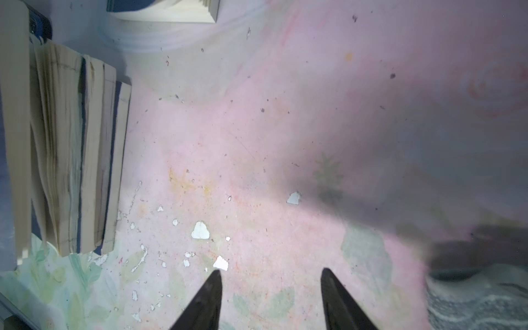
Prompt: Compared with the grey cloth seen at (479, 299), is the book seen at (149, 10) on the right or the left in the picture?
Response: left

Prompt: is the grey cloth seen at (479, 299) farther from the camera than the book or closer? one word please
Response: closer

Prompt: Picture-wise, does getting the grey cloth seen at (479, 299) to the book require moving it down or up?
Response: up

